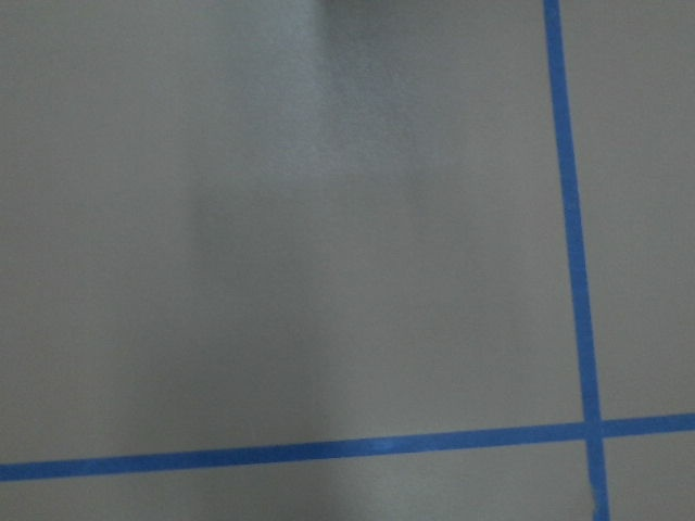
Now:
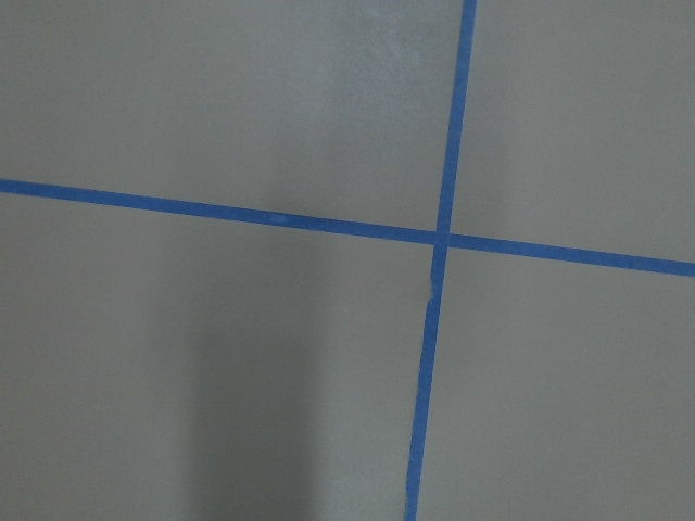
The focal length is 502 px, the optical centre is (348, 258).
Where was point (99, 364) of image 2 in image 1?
out of view
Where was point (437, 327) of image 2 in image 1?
out of view
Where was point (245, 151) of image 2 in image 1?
[325, 366]
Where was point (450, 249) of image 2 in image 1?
[606, 440]
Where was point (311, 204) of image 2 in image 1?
[421, 418]
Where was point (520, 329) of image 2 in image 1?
out of view
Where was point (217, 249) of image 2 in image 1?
[316, 499]
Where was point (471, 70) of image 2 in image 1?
[583, 208]
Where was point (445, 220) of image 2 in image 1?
[593, 405]
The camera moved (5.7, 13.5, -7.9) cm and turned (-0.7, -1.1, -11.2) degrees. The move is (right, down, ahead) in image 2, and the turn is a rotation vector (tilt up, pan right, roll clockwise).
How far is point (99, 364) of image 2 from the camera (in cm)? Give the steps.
In image 1: out of view, so can't triangulate
Estimated depth ≈ 36.1 cm
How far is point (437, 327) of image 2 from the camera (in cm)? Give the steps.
In image 1: out of view, so can't triangulate
Estimated depth ≈ 36.1 cm
